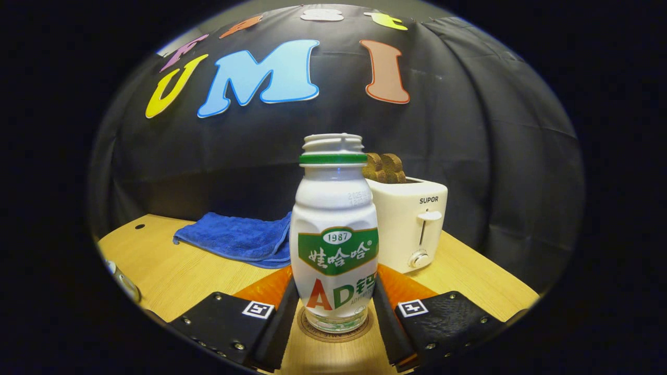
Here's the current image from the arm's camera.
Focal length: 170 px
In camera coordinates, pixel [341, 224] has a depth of 3.0 inches.
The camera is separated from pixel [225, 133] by 13.5 inches.
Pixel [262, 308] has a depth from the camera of 2.4 inches.
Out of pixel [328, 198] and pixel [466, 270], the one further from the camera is pixel [466, 270].
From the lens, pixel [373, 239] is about 3.4 inches away.
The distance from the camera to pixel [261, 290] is 3.3 inches.
